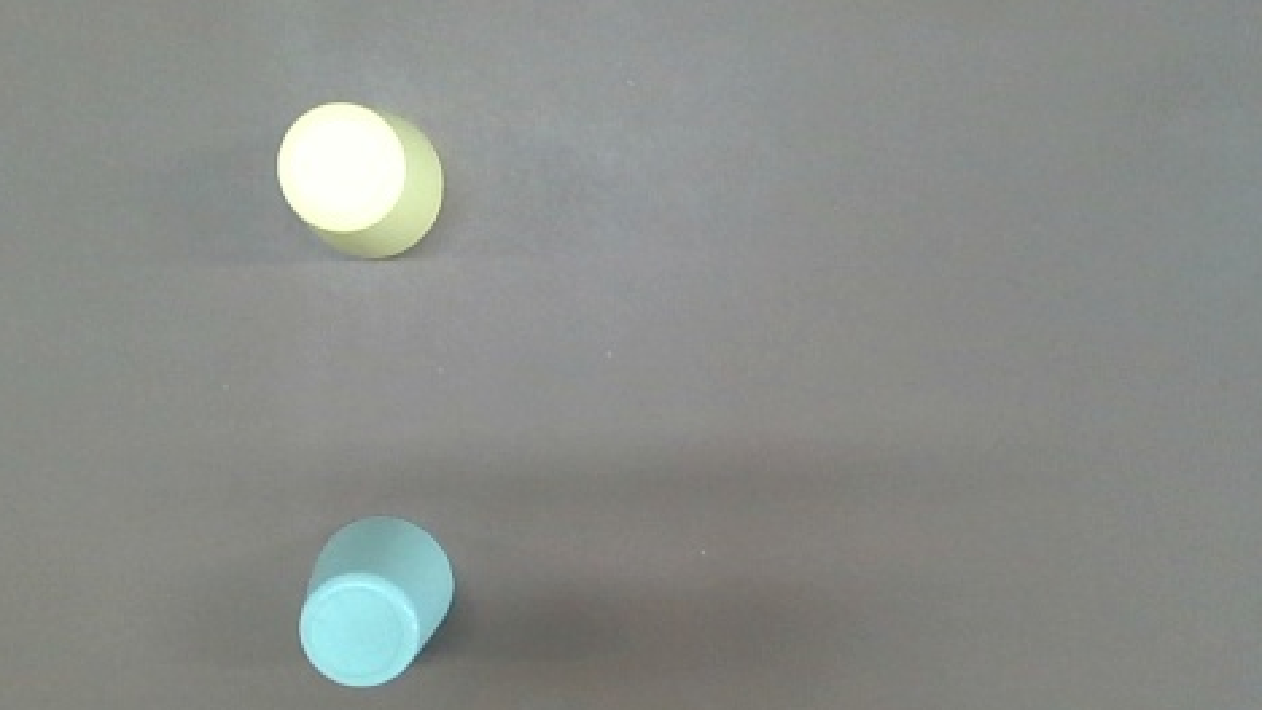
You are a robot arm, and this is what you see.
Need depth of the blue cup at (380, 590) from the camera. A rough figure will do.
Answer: 48cm.
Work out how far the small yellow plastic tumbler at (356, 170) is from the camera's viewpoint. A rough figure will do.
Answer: 46cm.
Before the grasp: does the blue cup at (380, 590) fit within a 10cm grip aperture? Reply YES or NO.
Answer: YES.
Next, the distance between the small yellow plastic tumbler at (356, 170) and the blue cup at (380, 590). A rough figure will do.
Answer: 19cm.
